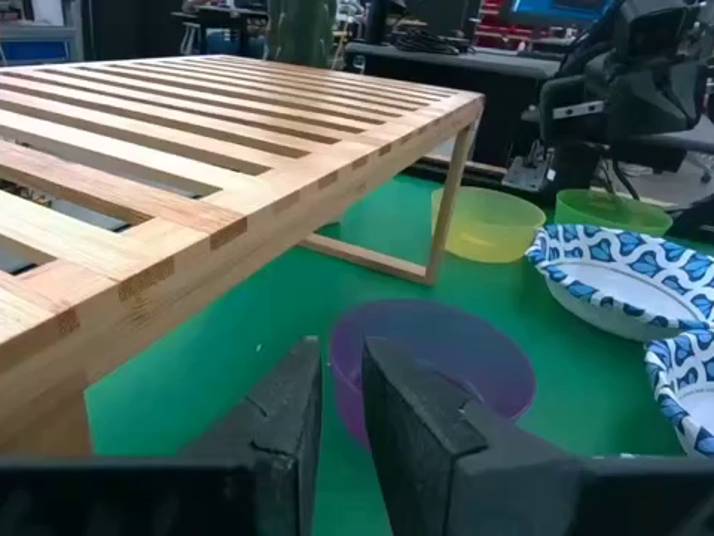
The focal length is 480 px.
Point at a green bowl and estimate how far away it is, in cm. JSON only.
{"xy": [594, 207], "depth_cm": 56.8}
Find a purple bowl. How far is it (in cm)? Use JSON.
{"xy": [448, 337], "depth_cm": 31.8}
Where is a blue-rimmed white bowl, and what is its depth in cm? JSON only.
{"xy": [632, 282], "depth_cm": 46.4}
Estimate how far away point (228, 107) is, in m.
0.232
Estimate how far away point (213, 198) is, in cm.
12.7
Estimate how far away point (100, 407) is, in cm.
28.6
